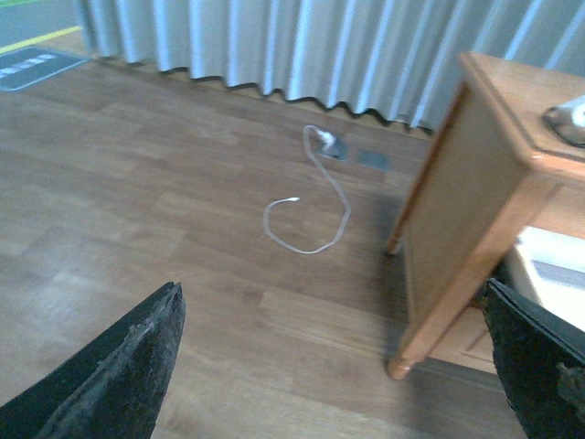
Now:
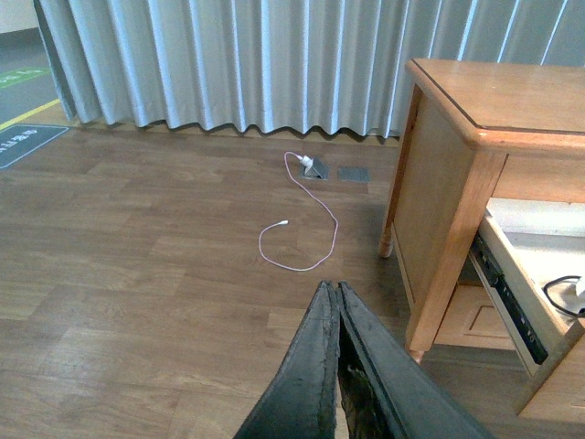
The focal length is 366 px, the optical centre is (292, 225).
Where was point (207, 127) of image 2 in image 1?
[230, 83]
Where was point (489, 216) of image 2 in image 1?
[520, 244]
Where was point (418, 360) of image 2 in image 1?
[407, 369]
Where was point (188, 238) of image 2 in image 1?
[193, 198]
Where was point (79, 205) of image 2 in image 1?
[86, 144]
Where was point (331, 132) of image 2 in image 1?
[357, 111]
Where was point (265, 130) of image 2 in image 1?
[290, 97]
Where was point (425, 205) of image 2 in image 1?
[449, 214]
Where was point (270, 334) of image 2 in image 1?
[261, 314]
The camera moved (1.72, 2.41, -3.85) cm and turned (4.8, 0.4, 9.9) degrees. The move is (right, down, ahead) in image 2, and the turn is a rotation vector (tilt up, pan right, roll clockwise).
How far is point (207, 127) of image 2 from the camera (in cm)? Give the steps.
In image 1: (230, 83)
Lens distortion: small
With the camera's turn undone = (230, 83) rotated by (-4.8, -0.4, -9.9) degrees = (209, 129)
Parallax in x = 209 - 207 = 2 px, too small to triangulate
Estimated depth ≈ 174.3 cm
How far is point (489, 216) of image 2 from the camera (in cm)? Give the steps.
In image 1: (520, 244)
Lens distortion: small
With the camera's turn undone = (520, 244) rotated by (-4.8, -0.4, -9.9) degrees = (520, 235)
Parallax in x = 520 - 489 = 31 px
Pixels from centre = 520 - 292 = 228 px
Depth = (focal length * move right - pixels from centre * move ahead) / parallax = (366 * 1.72 - 228 * (-3.85)) / 31 = (629.52 - (-877.8)) / 31 = 1507.32 / 31 = 48.6 cm
